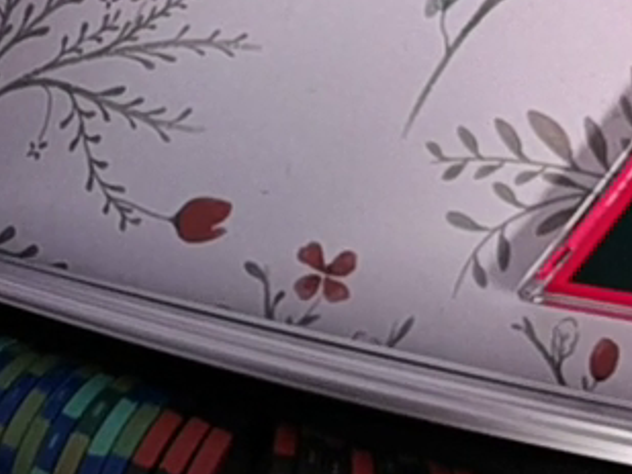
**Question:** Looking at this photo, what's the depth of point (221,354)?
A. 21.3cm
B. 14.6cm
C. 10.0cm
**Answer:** C

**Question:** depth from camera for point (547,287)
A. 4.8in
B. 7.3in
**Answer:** A

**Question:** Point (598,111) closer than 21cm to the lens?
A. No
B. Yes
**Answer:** B

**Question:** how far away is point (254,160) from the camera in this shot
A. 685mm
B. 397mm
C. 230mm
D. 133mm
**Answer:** D

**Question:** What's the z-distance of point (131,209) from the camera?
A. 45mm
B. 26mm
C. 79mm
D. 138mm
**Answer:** D

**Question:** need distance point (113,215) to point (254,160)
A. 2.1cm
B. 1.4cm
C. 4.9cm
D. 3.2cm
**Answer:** D

